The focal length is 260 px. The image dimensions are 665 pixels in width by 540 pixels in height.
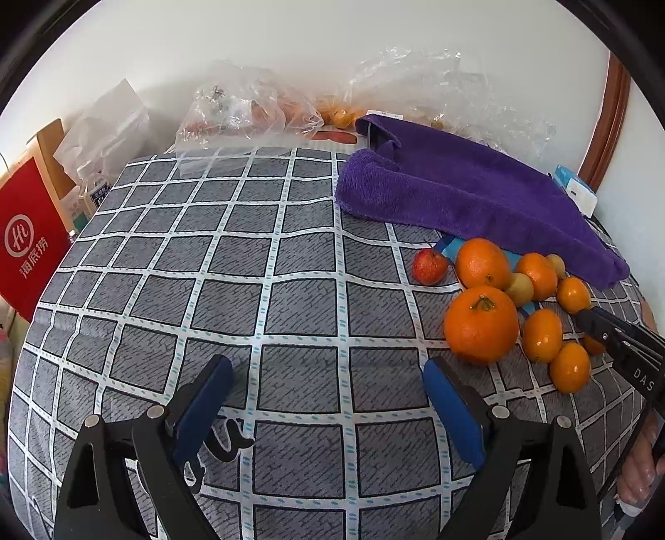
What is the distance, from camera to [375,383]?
111mm

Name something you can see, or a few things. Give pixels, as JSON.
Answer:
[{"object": "red bag", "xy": [29, 241]}]

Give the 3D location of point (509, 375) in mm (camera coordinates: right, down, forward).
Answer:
(102, 49, 112)

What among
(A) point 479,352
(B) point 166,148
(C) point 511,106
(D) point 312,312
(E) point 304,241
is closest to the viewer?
(A) point 479,352

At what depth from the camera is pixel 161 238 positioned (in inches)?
6.31

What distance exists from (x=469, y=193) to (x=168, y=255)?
0.738 ft

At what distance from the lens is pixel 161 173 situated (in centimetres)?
21.1

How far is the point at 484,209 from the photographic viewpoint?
16.7 cm

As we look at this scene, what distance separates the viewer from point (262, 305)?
0.14 metres

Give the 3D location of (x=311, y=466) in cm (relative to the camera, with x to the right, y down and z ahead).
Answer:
(-0.7, 7.2, 8.5)

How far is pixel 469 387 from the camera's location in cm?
8.0

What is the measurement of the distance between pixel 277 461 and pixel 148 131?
533mm

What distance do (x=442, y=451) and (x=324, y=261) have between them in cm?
12.2

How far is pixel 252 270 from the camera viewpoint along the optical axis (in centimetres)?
15.0

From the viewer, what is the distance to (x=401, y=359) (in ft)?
0.39

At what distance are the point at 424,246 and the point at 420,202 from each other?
0.03 metres

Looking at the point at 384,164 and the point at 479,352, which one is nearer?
the point at 479,352

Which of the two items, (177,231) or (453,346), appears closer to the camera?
(453,346)
